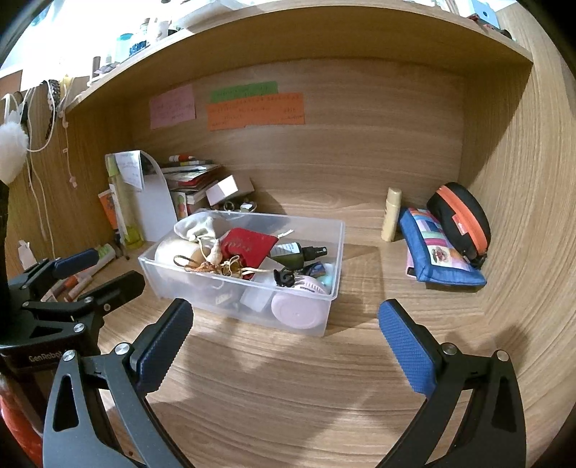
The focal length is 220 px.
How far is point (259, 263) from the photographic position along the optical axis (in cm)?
23.7

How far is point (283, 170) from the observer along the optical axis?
1.414 feet

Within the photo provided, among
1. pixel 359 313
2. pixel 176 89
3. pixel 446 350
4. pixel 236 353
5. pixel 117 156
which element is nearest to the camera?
pixel 446 350

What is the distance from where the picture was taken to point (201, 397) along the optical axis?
6.76 inches

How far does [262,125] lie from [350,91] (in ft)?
0.59

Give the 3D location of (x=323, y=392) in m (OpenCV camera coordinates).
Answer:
(0.038, 0.149, 0.178)

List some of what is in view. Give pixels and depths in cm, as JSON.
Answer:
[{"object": "blue pouch", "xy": [437, 254], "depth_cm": 25.5}]

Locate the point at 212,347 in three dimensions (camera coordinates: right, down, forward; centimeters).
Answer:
(-8.4, 12.6, 22.8)

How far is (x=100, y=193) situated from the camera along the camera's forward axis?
1.273 ft

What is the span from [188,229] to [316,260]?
20.3 cm

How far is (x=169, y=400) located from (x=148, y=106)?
1.978 feet

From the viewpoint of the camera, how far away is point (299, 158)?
41.1 centimetres

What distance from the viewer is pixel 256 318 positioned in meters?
0.25

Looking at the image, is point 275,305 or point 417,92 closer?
point 275,305

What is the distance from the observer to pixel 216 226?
0.945 ft

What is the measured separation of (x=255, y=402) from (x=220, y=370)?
2.15 inches

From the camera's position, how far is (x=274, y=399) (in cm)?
17.3
